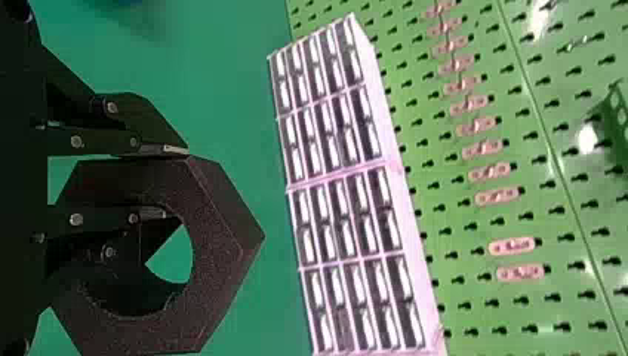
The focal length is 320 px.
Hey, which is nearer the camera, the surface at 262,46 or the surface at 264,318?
the surface at 264,318

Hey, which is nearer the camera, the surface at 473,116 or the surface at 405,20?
the surface at 473,116

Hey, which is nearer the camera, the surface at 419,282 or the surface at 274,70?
the surface at 419,282

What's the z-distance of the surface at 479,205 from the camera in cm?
~64.2 cm

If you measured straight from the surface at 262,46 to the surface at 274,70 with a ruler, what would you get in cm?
~7.5 cm

